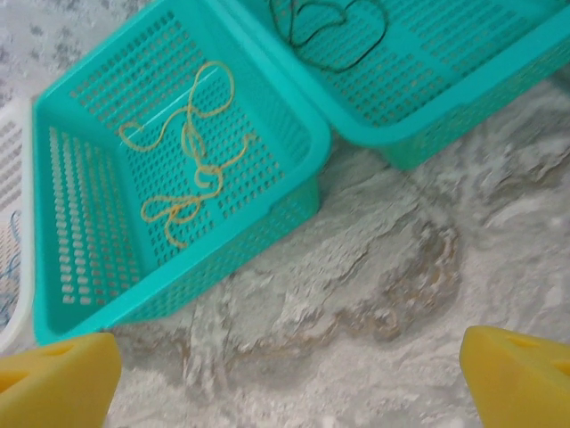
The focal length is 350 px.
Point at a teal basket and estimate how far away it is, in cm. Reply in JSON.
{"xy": [109, 271], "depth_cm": 33.4}
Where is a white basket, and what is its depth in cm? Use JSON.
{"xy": [11, 162], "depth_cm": 48.7}
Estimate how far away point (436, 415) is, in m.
0.225
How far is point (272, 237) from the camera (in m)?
0.305
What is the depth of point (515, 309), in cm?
23.2
